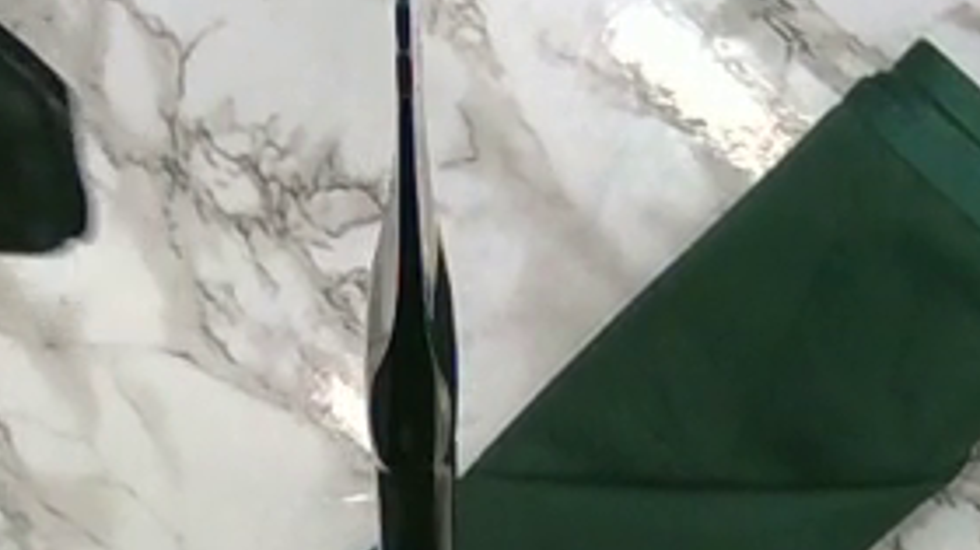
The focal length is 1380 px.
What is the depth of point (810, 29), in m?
0.35
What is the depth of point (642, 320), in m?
0.34
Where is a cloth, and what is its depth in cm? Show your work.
Pixel: (810, 373)
Edges: (647, 287), (883, 531)
Span in pixels = √((883 - 647)² + (531 - 287)²) = 339 px
True span ≈ 8.2 cm
Distance = focal length · true span / span in pixels = 1380 · 8.2 / 339 = 33.4 cm
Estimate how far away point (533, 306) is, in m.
0.38
